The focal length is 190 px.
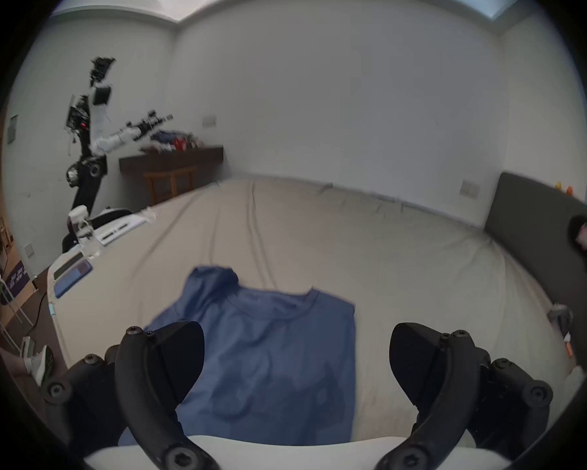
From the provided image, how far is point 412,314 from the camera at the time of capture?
0.328 metres

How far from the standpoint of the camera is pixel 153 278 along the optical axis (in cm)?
35.0

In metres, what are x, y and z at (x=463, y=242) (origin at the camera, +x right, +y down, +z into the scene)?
(0.853, 0.039, 0.681)

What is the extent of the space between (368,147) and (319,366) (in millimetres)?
1238

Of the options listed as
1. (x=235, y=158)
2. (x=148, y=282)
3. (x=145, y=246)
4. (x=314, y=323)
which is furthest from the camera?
(x=235, y=158)

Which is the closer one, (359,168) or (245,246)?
(245,246)

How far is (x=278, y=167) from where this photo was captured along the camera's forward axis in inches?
53.46

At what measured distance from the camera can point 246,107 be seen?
1223mm

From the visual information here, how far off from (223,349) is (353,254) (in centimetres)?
42.1

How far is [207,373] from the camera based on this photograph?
7.76 inches

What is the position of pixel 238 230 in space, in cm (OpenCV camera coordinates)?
(-17.7, -1.3, 58.9)

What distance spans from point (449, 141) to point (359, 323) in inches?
52.03

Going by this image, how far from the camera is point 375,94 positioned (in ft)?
2.966

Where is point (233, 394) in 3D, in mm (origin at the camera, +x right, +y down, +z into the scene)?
(-82, 211, 179)

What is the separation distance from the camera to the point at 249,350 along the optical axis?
241 mm

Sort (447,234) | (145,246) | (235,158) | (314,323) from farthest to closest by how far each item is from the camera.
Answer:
(235,158) → (447,234) → (145,246) → (314,323)

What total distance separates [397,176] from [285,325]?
1204mm

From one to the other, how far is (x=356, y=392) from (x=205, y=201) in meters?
0.884

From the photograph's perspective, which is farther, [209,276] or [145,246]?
[145,246]

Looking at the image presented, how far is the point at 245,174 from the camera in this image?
1.474 m

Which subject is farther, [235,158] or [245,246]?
[235,158]

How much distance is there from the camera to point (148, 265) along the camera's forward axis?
381 millimetres

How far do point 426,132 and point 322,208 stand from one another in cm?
91.2
